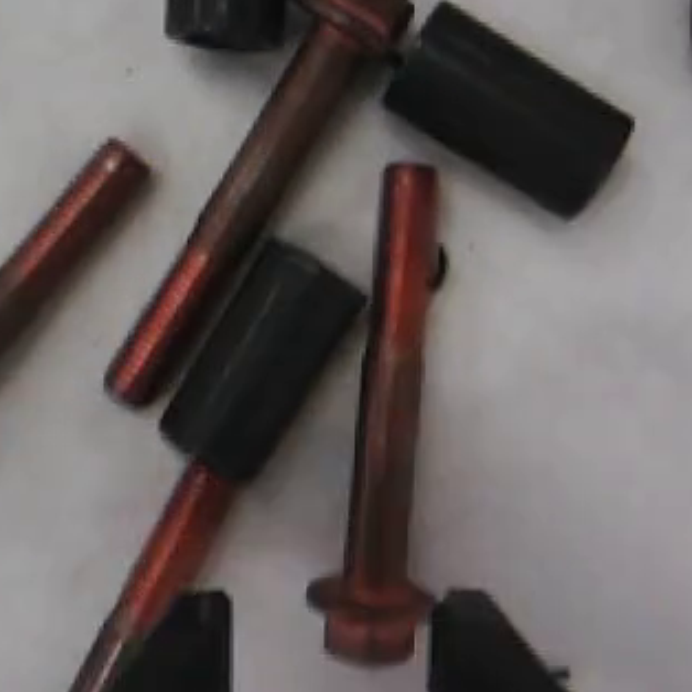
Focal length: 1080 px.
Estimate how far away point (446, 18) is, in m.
0.155
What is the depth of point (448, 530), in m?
0.176
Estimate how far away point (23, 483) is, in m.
0.176
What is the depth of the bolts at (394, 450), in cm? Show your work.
Physical size ≈ 7.2 cm
Endpoints: (356, 661), (440, 197)
Size in the image = √((440 - 356)² + (661 - 197)²) = 472 px
Depth = focal length · physical size / size in the image = 1080 · 7.2 / 472 = 16.5 cm
